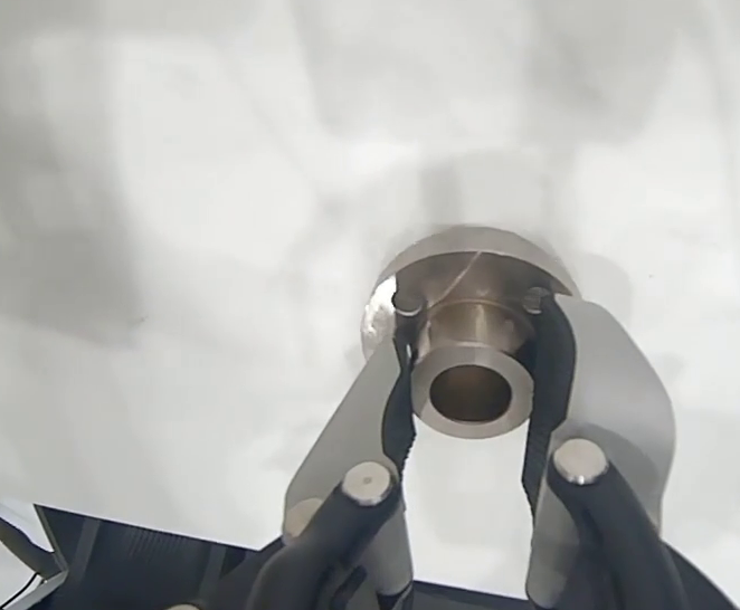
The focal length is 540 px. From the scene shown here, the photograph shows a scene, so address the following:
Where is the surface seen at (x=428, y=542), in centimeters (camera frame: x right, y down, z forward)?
(2.0, 9.3, 20.1)

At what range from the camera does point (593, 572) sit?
7.0 centimetres

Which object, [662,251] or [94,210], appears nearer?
[662,251]

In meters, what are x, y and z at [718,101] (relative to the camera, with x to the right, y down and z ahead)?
(0.066, -0.041, 0.094)

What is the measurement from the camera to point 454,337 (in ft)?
0.38

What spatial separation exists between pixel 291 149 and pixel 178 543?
63.0cm

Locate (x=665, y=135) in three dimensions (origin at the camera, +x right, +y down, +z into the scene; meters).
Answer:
(0.058, -0.035, 0.100)

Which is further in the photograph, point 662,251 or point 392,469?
point 662,251

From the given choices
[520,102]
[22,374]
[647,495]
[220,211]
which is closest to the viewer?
[647,495]

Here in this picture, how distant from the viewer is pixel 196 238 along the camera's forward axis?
144mm

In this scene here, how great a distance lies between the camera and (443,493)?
18.2 centimetres

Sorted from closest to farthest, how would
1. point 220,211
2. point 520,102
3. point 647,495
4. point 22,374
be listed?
point 647,495 < point 520,102 < point 220,211 < point 22,374

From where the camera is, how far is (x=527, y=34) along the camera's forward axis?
0.10m

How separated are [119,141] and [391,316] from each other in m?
0.07

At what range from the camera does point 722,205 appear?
0.343 ft

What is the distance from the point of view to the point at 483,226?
0.401ft

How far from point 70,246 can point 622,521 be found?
0.15 m

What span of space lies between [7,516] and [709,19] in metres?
0.87

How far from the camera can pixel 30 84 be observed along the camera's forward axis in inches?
5.13

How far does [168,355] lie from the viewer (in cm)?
17.0

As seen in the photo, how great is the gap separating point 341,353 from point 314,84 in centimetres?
7.1

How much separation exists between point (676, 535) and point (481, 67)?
0.17 meters

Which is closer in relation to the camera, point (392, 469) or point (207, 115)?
point (392, 469)
